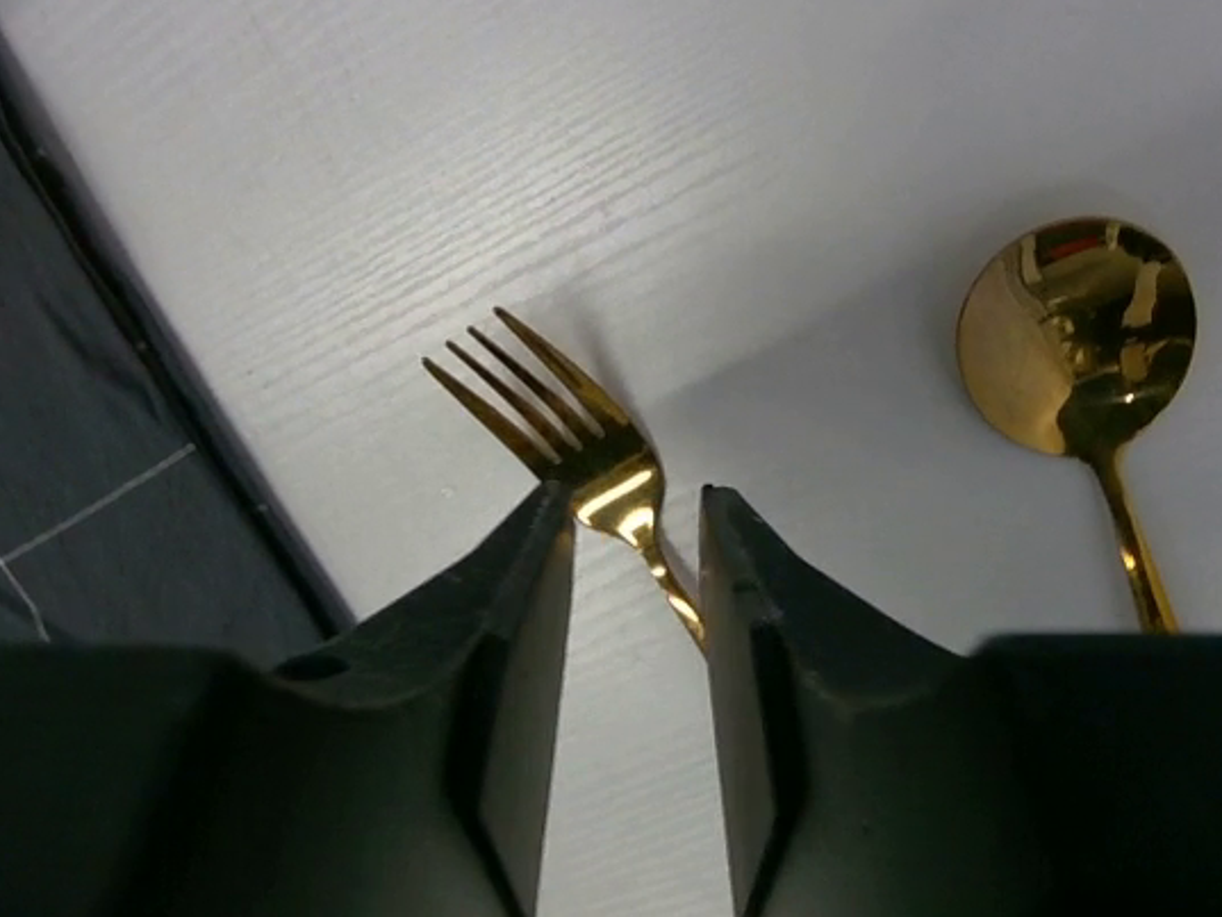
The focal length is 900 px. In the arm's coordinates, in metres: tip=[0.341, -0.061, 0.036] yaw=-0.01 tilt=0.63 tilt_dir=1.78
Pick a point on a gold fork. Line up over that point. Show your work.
Gold fork: pixel (599, 453)
Where the gripper would land: (662, 439)
Error right in the picture: about -0.013 m
Error up in the picture: about -0.002 m
Picture right, in the arm's axes = (cos(yaw), sin(yaw)) = (cos(-0.01), sin(-0.01)) = (1.000, -0.010)
Picture up, in the arm's axes = (-sin(yaw), cos(yaw)) = (0.010, 1.000)
Move = error right * picture right + error up * picture up = -0.013 * (1.000, -0.010) + (-0.002) * (0.010, 1.000) = (-0.013, -0.002) m
New position = tip + move = (0.341, -0.061) + (-0.013, -0.002) = (0.328, -0.063) m
Length of the move = sqrt((-0.013)^2 + (-0.002)^2) = 0.013 m
Lined up to begin with (within 0.02 m)? 0.013 < 0.02, so yes
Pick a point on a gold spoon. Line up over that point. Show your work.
Gold spoon: pixel (1079, 321)
Where the gripper would land: (662, 439)
Error right in the picture: about 0.074 m
Error up in the picture: about 0.028 m
Picture right, in the arm's axes = (cos(yaw), sin(yaw)) = (cos(-0.01), sin(-0.01)) = (1.000, -0.010)
Picture up, in the arm's axes = (-sin(yaw), cos(yaw)) = (0.010, 1.000)
Move = error right * picture right + error up * picture up = 0.074 * (1.000, -0.010) + 0.028 * (0.010, 1.000) = (0.074, 0.027) m
New position = tip + move = (0.341, -0.061) + (0.074, 0.027) = (0.415, -0.034) m
Length of the move = sqrt(0.074^2 + 0.027^2) = 0.079 m
Lined up to begin with (within 0.02 m)? 0.079 >= 0.02, so no
